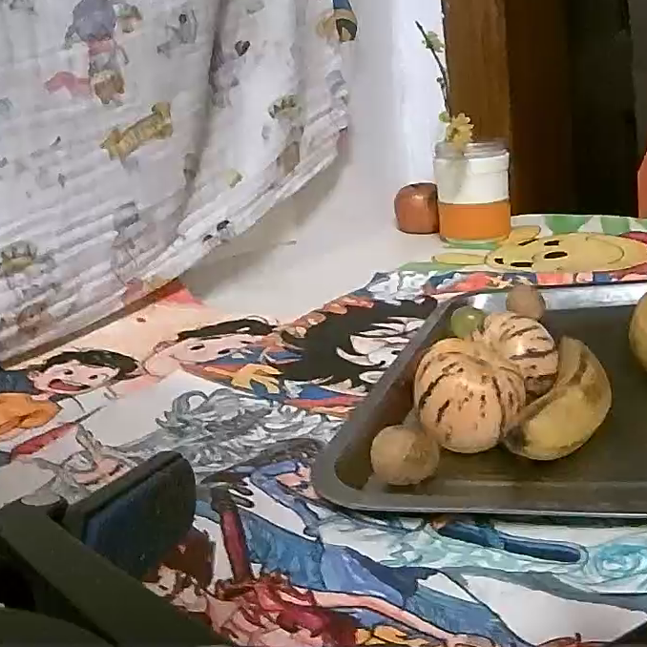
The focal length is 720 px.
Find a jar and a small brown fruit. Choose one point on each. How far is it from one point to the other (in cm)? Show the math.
Jar: pixel (472, 193), depth ≈ 74.0 cm
Small brown fruit: pixel (406, 455), depth ≈ 29.7 cm
Gap in the image plane ≈ 17.9 cm
Depth gap = 74.0 - 29.7 = 44.3 cm
Straight-line distance = √(gap in the image plane² + depth gap²) = √(17.9² + 44.3²) = 47.8 cm
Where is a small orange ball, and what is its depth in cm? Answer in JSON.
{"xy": [418, 207], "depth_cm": 80.8}
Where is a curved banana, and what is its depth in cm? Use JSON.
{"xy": [571, 422], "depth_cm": 30.5}
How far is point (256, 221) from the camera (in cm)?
67.7
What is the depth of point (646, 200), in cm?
96.9
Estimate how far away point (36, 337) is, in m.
0.457
